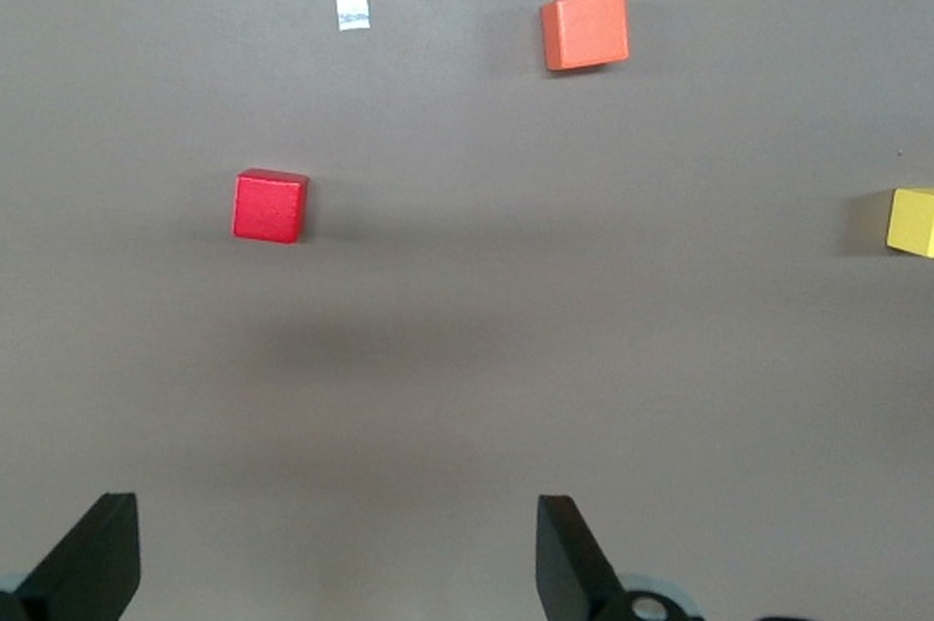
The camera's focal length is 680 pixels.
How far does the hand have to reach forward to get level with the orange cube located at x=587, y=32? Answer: about 34.3 centimeters
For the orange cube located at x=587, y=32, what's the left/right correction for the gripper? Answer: right by 15.8 centimeters
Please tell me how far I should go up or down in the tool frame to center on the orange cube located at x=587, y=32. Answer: up by 19.5 centimeters
